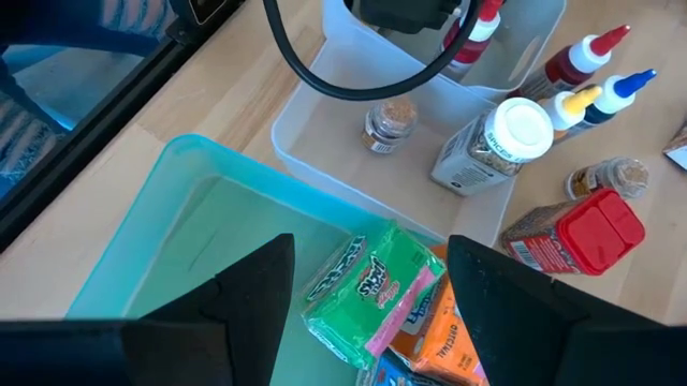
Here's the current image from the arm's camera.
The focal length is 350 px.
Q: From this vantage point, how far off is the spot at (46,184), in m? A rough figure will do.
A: 0.28 m.
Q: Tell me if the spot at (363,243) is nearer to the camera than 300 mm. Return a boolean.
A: True
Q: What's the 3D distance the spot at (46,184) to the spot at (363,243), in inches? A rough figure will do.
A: Around 10 in, point to point.
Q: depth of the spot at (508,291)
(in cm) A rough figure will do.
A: It's about 7 cm away.
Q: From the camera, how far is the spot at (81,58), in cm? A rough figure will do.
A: I'd say 32 cm.
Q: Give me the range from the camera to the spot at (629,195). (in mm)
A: Estimated at 304 mm.
